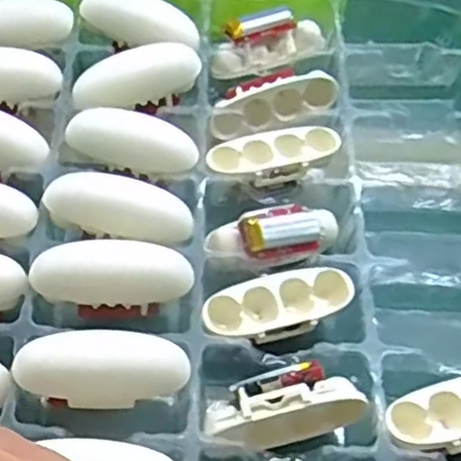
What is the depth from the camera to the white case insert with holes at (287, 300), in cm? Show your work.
Opposite edges: (204, 327), (353, 285)
Actual size across the view ≈ 6.6 cm
Apparent size = √((353 − 204)² + (327 − 285)²) = 155 px
Focal length ≈ 690 px
Distance from the camera = focal length × actual size ÷ apparent size = 690 × 6.6 ÷ 155 = 29.4 cm
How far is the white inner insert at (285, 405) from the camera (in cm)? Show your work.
Opposite edges: (203, 433), (356, 388)
Actual size across the view ≈ 6.3 cm
Apparent size = √((356 − 203)² + (433 − 388)²) = 159 px
Distance from the camera = focal length × actual size ÷ apparent size = 690 × 6.3 ÷ 159 = 27.3 cm
